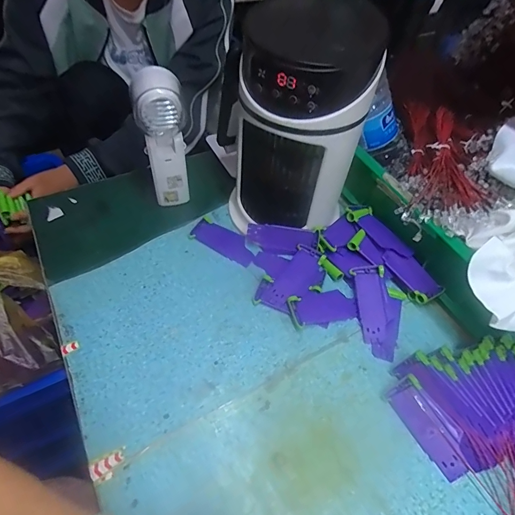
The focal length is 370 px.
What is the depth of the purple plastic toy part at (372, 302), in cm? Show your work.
Edges: (366, 269), (374, 344)
Actual size ≈ 8.5 cm
Size in pixels = √((374 − 366)² + (344 − 269)²) = 75 px
Depth = focal length × actual size / size in pixels = 370 × 8.5 / 75 = 41.9 cm
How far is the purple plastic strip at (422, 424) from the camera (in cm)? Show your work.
Edges: (395, 386), (466, 474)
Actual size ≈ 10.5 cm
Size in pixels = √((466 − 395)² + (474 − 386)²) = 113 px
Depth = focal length × actual size / size in pixels = 370 × 10.5 / 113 = 34.4 cm
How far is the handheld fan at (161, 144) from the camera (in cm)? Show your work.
Edges: (150, 66), (178, 206)
Actual size ≈ 17.3 cm
Size in pixels = √((178 − 150)² + (206 − 66)²) = 143 px
Depth = focal length × actual size / size in pixels = 370 × 17.3 / 143 = 44.8 cm
